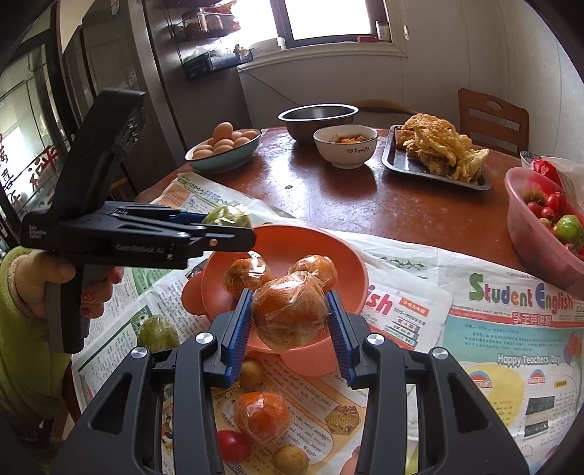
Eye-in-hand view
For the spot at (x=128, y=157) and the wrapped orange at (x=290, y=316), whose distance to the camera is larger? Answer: The spot at (x=128, y=157)
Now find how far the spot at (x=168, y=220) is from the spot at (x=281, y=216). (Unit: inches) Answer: Approximately 5.7 inches
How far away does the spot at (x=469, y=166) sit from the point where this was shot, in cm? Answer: Approximately 27.0 centimeters
